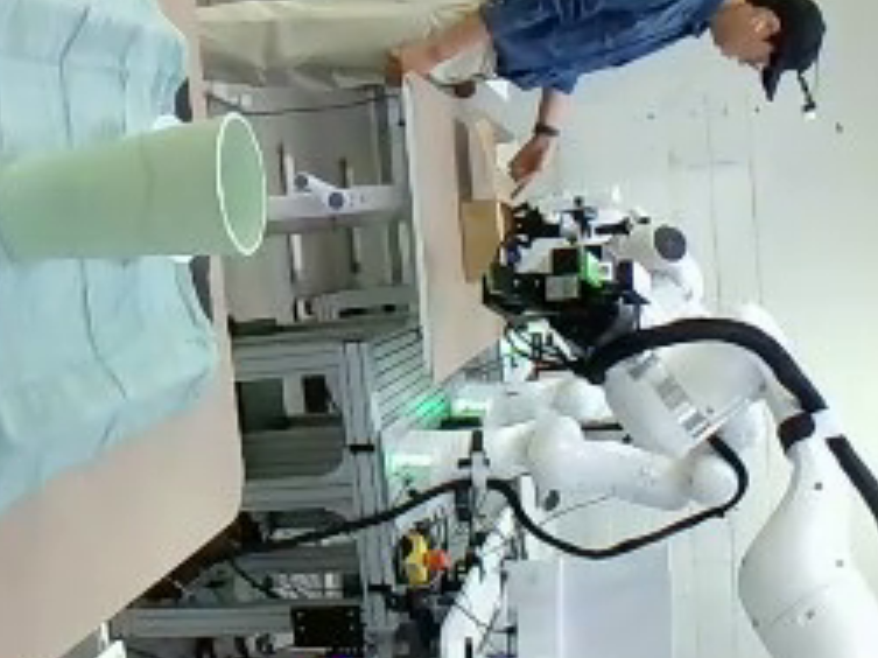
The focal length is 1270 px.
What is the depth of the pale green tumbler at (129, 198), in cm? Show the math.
Real span ≈ 7.1 cm
Edge pixels: (127, 137), (131, 253)
Span in pixels = sqrt((131 - 127)^2 + (253 - 137)^2) = 116 px
Distance = focal length * real span / span in pixels = 1270 * 7.1 / 116 = 77.7 cm
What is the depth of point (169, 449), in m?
1.05
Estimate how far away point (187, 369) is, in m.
1.01
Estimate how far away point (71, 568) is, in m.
0.87
